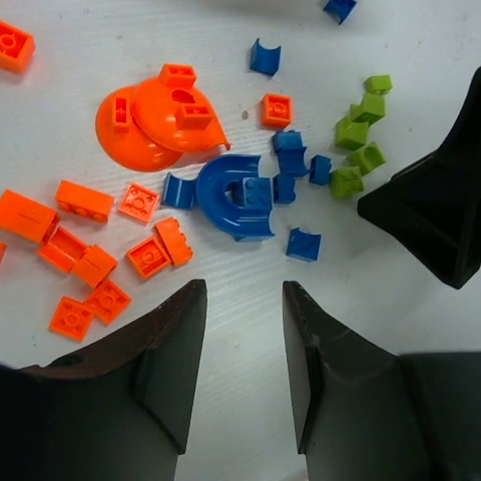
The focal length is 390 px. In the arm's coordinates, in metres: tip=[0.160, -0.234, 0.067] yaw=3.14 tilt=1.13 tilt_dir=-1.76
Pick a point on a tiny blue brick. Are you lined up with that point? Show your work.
Tiny blue brick: at (304, 246)
Where the gripper would land, going straight down: (210, 299)
Error right in the image ≈ 0.053 m
Error up in the image ≈ 0.031 m
Image right, in the arm's axes = (cos(yaw), sin(yaw)) = (cos(3.14), sin(3.14)) = (-1.000, 0.002)
Image up, in the arm's axes = (-sin(yaw), cos(yaw)) = (-0.002, -1.000)
Move = error right × image right + error up × image up = 0.053 × (-1.000, 0.002) + 0.031 × (-0.002, -1.000) = (-0.053, -0.031) m
New position = tip + move = (0.160, -0.234) + (-0.053, -0.031) = (0.107, -0.265) m
Distance to move = √((-0.053)² + (-0.031)²) = 0.061 m
Lined up (within 0.02 m)? 0.061 ≥ 0.02, so no
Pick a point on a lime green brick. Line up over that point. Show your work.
Lime green brick: at (346, 180)
Where the gripper would land, going straight down: (210, 299)
Error right in the image ≈ 0.078 m
Error up in the image ≈ 0.070 m
Image right, in the arm's axes = (cos(yaw), sin(yaw)) = (cos(3.14), sin(3.14)) = (-1.000, 0.002)
Image up, in the arm's axes = (-sin(yaw), cos(yaw)) = (-0.002, -1.000)
Move = error right × image right + error up × image up = 0.078 × (-1.000, 0.002) + 0.070 × (-0.002, -1.000) = (-0.078, -0.070) m
New position = tip + move = (0.160, -0.234) + (-0.078, -0.070) = (0.082, -0.304) m
Distance to move = √((-0.078)² + (-0.070)²) = 0.105 m
Already lined up (within 0.02 m)? 0.105 ≥ 0.02, so no
